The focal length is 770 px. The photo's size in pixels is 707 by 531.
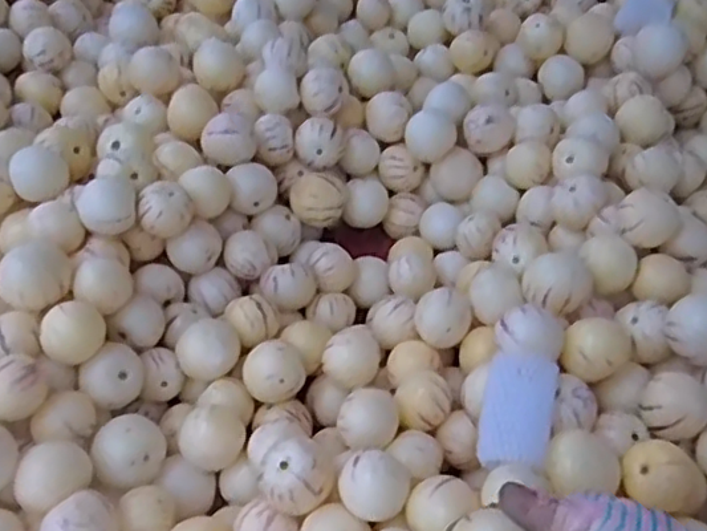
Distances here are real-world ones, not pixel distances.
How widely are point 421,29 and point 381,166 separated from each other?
241 mm

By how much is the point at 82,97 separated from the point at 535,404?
22.74 inches

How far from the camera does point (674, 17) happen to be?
0.82 m

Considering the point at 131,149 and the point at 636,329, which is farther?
the point at 131,149

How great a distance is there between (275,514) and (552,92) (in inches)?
22.98

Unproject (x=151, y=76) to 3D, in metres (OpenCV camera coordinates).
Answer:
(-0.210, -0.197, 0.804)

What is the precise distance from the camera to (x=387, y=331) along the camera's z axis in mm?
672

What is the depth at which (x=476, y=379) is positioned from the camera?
1.945ft

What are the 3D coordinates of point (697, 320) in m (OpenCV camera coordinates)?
(0.260, 0.042, 0.574)

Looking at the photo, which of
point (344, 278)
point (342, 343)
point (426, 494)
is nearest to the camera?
point (426, 494)

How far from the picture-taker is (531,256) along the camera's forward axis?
64.7cm

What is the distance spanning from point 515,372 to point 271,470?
18.7cm

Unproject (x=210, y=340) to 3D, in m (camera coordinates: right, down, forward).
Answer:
(-0.120, 0.063, 0.649)

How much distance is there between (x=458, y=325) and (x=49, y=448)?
318 millimetres

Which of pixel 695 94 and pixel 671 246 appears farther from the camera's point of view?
pixel 695 94

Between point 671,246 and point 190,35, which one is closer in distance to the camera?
point 671,246

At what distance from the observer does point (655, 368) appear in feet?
2.00

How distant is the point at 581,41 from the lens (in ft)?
2.92

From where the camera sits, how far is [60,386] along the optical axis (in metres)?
0.60

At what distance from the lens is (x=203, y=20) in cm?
91.3

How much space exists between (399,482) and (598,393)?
0.17m

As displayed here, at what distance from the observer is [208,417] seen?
1.987 ft

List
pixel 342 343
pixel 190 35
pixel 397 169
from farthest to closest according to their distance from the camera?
pixel 190 35, pixel 397 169, pixel 342 343
